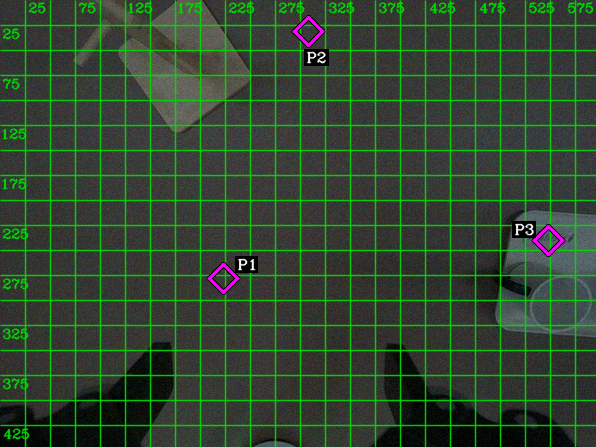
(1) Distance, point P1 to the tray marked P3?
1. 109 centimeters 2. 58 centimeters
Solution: 2. 58 centimeters
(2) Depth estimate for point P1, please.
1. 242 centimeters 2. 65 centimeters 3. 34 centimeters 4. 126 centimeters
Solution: 2. 65 centimeters
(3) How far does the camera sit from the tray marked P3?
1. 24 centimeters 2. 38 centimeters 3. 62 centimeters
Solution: 3. 62 centimeters
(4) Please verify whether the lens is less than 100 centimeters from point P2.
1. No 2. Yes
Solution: 2. Yes
